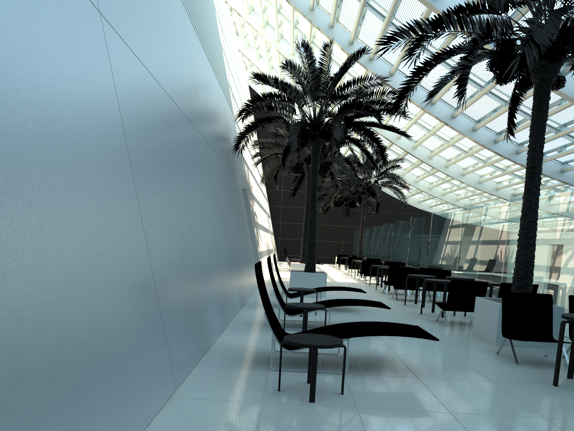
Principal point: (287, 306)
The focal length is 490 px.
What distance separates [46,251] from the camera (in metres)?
2.54

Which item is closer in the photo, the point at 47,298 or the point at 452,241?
the point at 47,298

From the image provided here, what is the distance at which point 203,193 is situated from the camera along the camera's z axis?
7.78 meters

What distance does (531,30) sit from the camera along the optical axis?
597cm

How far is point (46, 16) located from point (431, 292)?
14.5 m

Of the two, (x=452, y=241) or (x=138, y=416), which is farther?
(x=452, y=241)

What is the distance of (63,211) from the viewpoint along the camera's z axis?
2.80m

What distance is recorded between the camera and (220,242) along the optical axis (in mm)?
8790

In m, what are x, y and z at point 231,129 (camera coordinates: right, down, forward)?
(-1.71, -5.43, 15.00)

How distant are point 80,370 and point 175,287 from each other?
8.02 feet

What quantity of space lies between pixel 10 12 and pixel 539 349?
24.4 ft

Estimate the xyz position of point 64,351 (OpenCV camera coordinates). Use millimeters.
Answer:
(-1162, 232, 2555)

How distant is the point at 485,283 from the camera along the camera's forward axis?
29.9 feet

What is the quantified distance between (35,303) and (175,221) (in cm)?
336

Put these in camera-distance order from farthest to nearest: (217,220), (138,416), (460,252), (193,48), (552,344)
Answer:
(460,252)
(193,48)
(217,220)
(552,344)
(138,416)

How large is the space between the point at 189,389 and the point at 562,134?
16.1 metres

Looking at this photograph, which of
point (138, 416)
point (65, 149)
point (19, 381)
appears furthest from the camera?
point (138, 416)

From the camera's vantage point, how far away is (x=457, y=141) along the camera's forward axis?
20741 millimetres

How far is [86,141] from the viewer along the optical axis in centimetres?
331

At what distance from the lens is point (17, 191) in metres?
2.36

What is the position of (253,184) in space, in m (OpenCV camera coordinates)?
(-1.49, -5.35, 21.53)

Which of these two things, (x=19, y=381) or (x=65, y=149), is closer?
(x=19, y=381)

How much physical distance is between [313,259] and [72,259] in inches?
434
